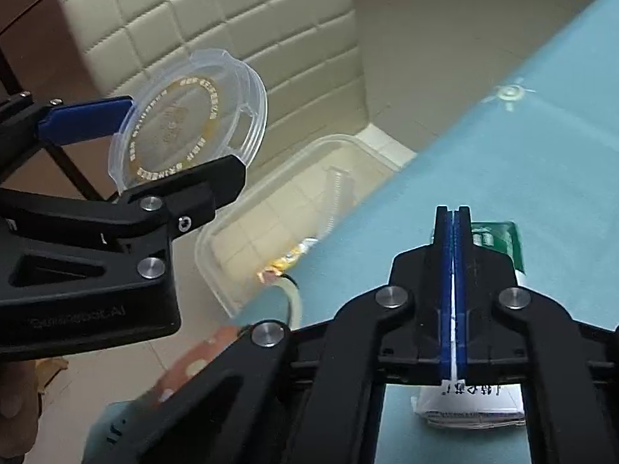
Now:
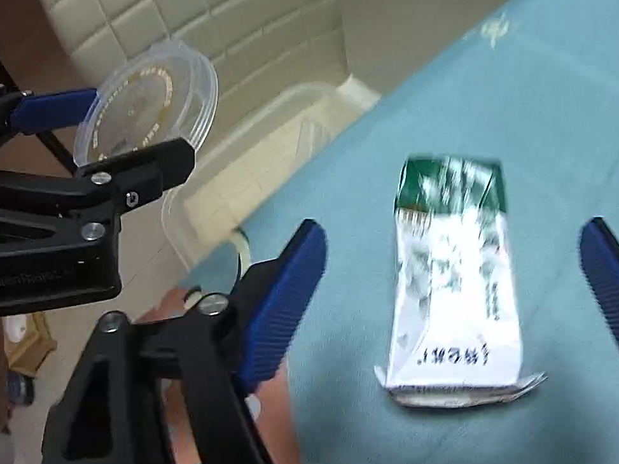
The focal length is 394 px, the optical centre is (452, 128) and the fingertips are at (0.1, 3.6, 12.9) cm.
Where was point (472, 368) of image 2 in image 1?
[488, 398]
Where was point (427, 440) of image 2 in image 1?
[451, 458]
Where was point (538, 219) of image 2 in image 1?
[548, 269]
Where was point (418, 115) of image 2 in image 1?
[444, 175]
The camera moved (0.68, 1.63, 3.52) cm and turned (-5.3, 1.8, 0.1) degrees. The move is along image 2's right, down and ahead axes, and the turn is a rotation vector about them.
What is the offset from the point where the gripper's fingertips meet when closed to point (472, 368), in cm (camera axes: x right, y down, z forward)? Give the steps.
Match in image 1: (488, 398)
Lens distortion: too large to triangulate
Estimated depth ~ 12.1 cm
Right of the camera ~ 0.7 cm
Down from the camera ~ 8.6 cm
Offset = (right, down, depth) - fingertips = (0.7, 8.6, 12.1) - (0.1, 3.6, 12.9) = (0.6, 5.0, -0.8) cm
Between the fingers? no
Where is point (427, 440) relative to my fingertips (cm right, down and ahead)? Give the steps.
Match in image 1: (451, 458)
Lens distortion: too large to triangulate
Estimated depth ~ 13.2 cm
Right of the camera ~ -1.1 cm
Down from the camera ~ 13.7 cm
Offset = (right, down, depth) - fingertips = (-1.1, 13.7, 13.2) - (0.1, 3.6, 12.9) = (-1.2, 10.1, 0.3) cm
Between the fingers? no
